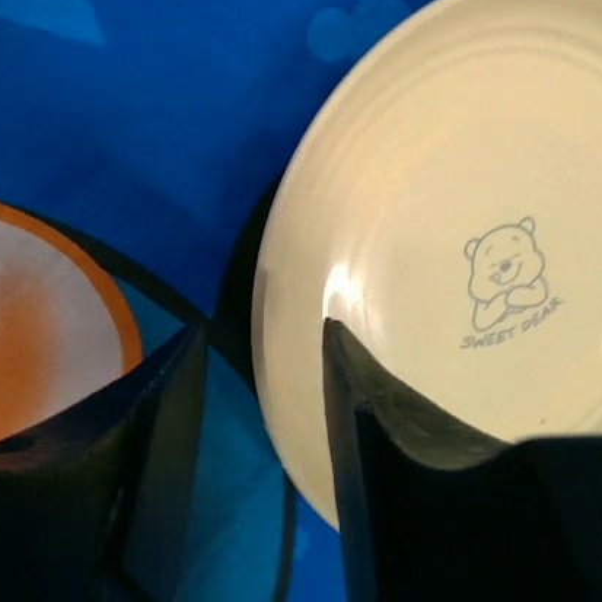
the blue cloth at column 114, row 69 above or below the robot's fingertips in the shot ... above
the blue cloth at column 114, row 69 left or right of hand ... left
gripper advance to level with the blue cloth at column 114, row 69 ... 56 millimeters
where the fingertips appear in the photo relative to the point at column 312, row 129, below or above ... below
